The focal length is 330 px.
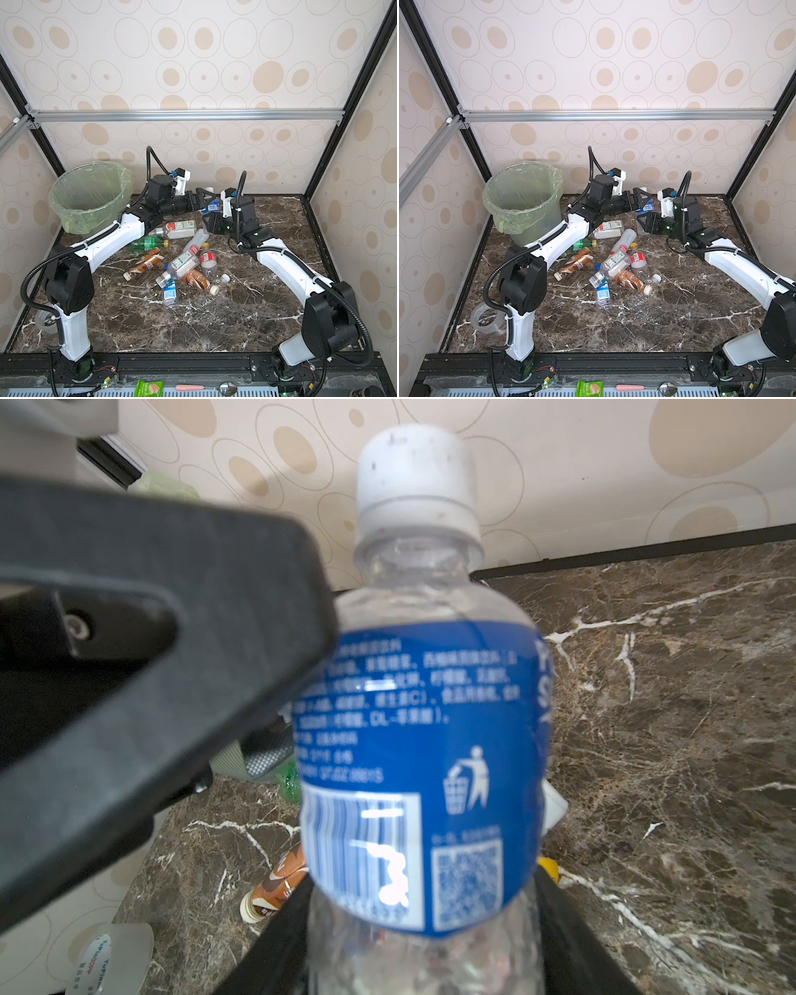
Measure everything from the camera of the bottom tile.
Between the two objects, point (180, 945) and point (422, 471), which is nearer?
point (422, 471)

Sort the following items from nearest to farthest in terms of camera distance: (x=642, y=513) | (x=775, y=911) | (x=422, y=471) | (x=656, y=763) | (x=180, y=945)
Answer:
(x=422, y=471) → (x=775, y=911) → (x=656, y=763) → (x=642, y=513) → (x=180, y=945)

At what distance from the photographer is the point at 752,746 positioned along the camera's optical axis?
230 mm

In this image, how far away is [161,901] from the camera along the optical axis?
0.529 m

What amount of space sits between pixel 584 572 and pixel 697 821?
0.265 meters

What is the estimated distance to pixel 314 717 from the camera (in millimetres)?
62

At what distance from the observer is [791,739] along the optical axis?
0.220m

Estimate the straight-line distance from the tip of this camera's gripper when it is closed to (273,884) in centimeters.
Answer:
32.3

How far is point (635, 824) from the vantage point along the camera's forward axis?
25.1 cm

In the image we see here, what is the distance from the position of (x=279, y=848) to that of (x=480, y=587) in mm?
460

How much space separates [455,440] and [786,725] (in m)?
0.323

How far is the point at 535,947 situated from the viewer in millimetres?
64

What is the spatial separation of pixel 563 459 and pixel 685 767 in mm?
305

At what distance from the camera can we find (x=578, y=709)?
1.025 ft

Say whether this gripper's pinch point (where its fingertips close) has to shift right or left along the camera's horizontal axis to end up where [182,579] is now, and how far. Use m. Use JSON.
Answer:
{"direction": "left", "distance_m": 0.033}

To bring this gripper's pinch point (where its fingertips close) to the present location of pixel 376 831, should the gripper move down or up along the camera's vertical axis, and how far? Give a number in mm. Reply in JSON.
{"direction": "up", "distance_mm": 30}

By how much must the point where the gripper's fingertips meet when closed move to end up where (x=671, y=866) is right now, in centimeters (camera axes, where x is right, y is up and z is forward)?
(19.2, -6.6, 13.4)

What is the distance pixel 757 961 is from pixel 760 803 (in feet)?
0.305

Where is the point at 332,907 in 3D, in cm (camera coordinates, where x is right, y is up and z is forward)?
(-1.2, -3.7, 6.5)

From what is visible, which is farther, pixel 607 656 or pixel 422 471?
pixel 607 656

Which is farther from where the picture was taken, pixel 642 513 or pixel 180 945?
pixel 180 945

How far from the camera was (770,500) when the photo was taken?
0.952 ft

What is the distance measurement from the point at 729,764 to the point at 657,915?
11.8 cm

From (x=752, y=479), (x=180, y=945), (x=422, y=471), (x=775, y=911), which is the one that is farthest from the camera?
(x=180, y=945)

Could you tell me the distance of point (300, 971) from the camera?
0.071m

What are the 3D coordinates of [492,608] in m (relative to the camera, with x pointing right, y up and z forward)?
(0.018, 0.015, 0.061)

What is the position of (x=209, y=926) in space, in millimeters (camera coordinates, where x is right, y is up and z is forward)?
(-240, -276, 453)
